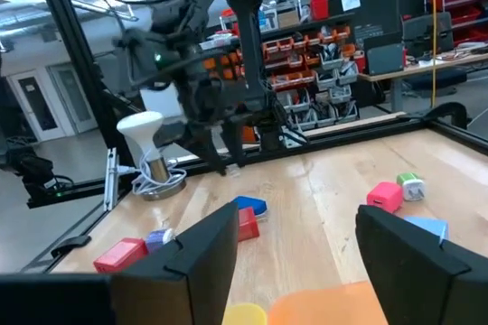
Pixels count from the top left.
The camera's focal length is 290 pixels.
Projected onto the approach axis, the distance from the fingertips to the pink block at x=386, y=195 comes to 24.7 cm.
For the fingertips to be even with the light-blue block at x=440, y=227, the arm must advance 16.8 cm.
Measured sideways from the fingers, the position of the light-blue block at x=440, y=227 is 17.0 cm to the right.
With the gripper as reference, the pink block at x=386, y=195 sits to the right.
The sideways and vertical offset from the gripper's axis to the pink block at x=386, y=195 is 14.2 cm to the right and 11.5 cm down.
